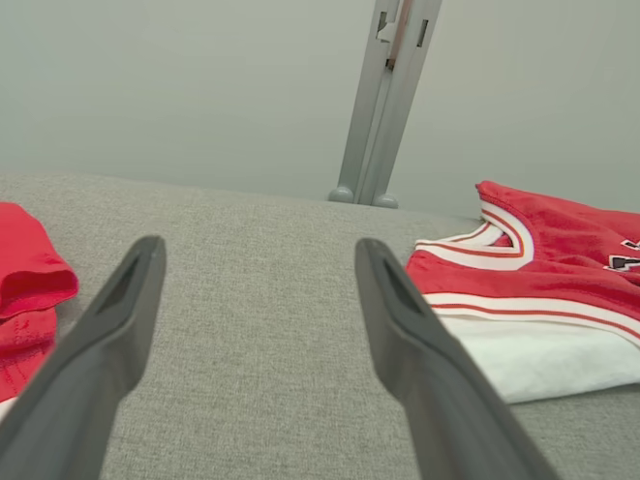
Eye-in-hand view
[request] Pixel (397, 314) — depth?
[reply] about 0.088 metres
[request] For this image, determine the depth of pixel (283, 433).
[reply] about 0.220 metres
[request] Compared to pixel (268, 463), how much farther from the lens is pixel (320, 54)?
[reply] about 0.447 metres
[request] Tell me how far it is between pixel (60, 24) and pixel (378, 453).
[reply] about 0.659 metres
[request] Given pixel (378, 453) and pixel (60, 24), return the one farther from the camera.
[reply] pixel (60, 24)
